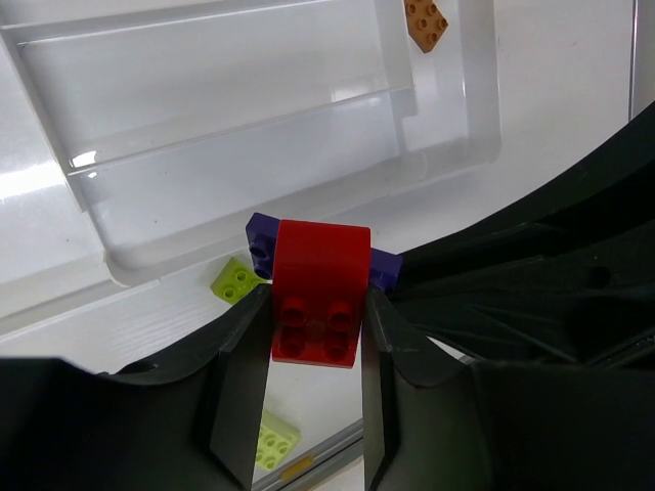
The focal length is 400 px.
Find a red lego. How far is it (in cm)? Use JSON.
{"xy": [321, 265], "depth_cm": 13.2}
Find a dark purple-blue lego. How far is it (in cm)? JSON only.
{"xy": [262, 227], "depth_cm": 15.6}
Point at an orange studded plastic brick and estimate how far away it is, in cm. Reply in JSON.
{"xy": [426, 23], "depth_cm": 34.8}
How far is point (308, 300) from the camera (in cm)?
13.7
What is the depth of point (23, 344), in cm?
27.6
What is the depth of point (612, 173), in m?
0.13
